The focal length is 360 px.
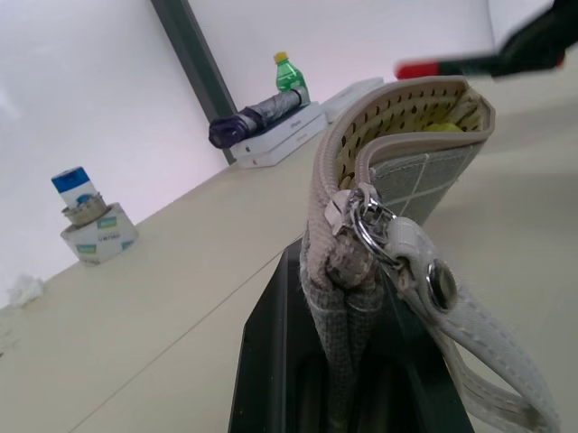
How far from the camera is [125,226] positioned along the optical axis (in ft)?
1.745

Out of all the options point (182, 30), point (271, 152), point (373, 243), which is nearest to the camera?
point (373, 243)

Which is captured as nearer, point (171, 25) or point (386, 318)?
point (386, 318)

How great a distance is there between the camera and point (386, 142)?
98 millimetres

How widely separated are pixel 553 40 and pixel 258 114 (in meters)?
0.442

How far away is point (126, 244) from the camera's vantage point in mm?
527

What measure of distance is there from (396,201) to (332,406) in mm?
80

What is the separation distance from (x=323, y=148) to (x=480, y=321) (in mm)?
49

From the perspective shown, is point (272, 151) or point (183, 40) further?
point (183, 40)

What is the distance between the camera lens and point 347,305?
0.059 meters

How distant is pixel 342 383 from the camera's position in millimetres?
61

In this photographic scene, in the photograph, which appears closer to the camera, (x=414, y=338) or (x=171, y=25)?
(x=414, y=338)

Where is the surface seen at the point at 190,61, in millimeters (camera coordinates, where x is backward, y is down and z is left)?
(-901, -401, 250)

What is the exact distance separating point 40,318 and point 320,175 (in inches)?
19.02

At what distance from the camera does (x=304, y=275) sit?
63 mm

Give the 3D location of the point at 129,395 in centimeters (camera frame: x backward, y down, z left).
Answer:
(-24.0, 12.0, 10.8)

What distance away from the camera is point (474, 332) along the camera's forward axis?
0.064 metres

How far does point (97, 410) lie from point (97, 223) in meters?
0.325

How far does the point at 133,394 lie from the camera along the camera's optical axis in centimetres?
24.0

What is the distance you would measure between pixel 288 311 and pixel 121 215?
0.528m

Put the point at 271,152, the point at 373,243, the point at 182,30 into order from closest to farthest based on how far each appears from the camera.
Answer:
1. the point at 373,243
2. the point at 271,152
3. the point at 182,30

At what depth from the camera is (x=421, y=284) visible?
0.061 m

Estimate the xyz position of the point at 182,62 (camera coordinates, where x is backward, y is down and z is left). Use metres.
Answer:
(-0.934, -0.413, 0.278)
